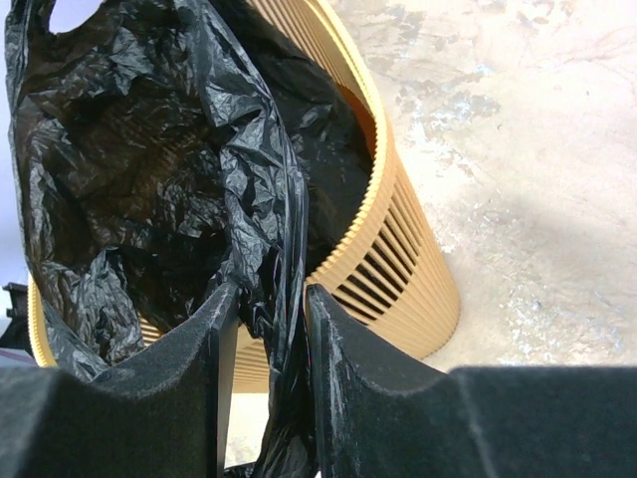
Q1. Suppose you drive the end effector forward by 8 centimeters. Would you still come up short of the bin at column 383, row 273?
A1. no

Q2. Which side would I find the bin on relative to my fingers, left or right?
A2. I'd say right.

